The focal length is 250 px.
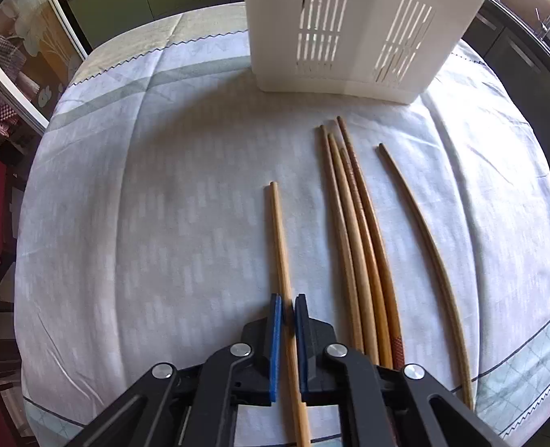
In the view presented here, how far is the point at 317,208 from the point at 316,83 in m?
0.095

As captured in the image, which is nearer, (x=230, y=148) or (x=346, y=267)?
(x=346, y=267)

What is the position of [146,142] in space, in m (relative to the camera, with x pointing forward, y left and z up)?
(0.159, 0.094, 0.061)

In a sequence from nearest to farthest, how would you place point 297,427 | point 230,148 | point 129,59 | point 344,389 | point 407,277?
point 344,389, point 297,427, point 407,277, point 230,148, point 129,59

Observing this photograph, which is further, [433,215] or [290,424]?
[433,215]

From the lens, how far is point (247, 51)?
188mm

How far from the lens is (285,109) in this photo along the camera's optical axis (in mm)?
164

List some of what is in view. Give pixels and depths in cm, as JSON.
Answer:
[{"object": "pale chopstick", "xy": [279, 239], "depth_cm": 13.5}, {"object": "tablecloth", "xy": [147, 219], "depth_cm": 14.1}]

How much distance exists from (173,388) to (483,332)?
0.613ft

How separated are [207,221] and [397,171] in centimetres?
12.4

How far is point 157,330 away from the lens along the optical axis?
0.122 meters

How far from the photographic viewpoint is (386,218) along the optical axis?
140mm

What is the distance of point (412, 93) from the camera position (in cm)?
15.4

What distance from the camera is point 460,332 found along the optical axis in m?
0.114

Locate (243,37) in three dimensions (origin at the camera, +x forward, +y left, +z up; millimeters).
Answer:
(197, 34, 186)

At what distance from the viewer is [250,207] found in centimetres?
14.2

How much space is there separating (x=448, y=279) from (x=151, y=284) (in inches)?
7.16

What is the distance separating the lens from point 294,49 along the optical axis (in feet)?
0.425
